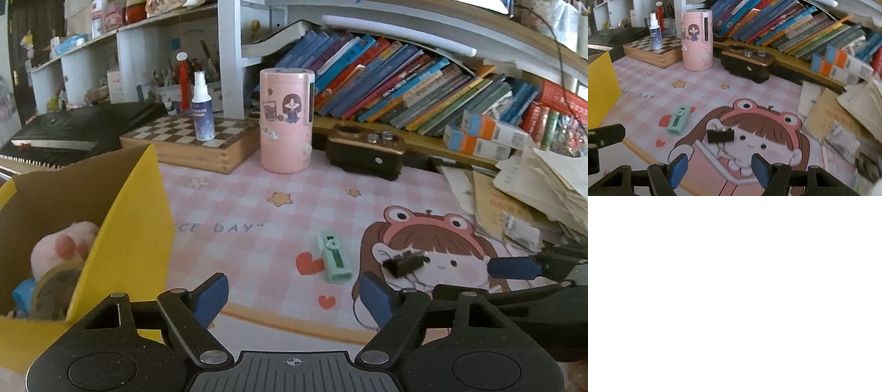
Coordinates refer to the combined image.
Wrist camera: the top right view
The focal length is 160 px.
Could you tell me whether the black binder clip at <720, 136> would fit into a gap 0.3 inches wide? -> no
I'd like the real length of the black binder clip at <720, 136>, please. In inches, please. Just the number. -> 1.6
